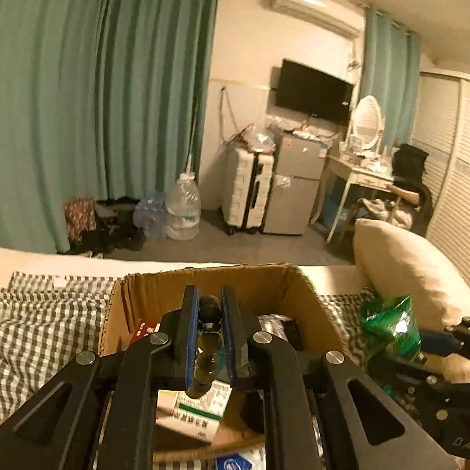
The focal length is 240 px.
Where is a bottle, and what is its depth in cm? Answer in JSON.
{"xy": [183, 205], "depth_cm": 160.1}
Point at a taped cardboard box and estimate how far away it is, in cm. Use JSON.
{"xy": [279, 289], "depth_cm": 35.3}
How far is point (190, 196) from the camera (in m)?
1.596
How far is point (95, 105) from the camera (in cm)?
144.7
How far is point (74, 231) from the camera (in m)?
1.432
